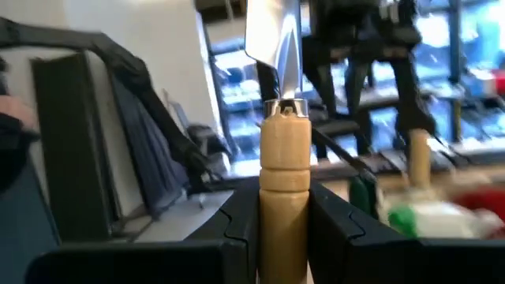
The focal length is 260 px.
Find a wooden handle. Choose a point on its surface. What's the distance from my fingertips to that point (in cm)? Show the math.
Where the fingertips would meet: at (282, 185), depth: about 10.9 cm
Wooden handle: at (285, 174), depth: about 8.4 cm
Forward = object depth - fingertip depth = 8.4 - 10.9 = -2.5 cm
Right of the fingertips: about -0.2 cm
Down from the fingertips: about -0.8 cm
Straight-line distance = sqrt(forward^2 + right^2 + down^2) = sqrt((-2.5)^2 + (-0.2)^2 + (-0.8)^2) = 2.6 cm
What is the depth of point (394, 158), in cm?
71.2
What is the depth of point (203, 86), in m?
3.504
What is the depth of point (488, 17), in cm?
304.7
